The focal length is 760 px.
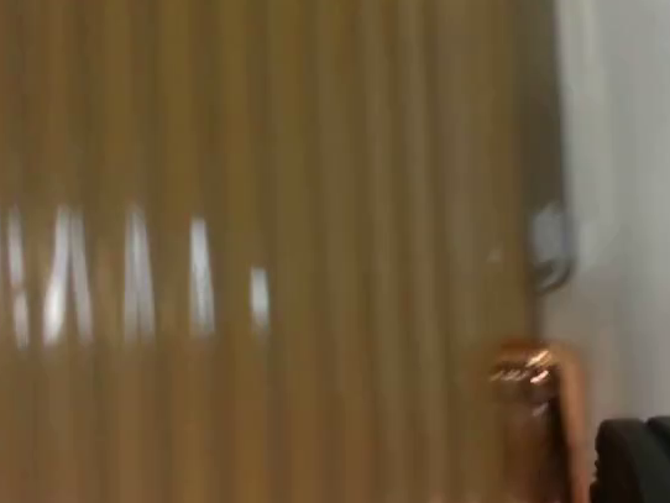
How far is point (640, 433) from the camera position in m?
0.11

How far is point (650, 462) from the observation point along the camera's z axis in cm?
9.9

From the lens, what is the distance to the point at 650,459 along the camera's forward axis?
10.0 centimetres

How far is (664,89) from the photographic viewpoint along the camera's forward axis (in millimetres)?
230

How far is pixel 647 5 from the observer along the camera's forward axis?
23.1cm
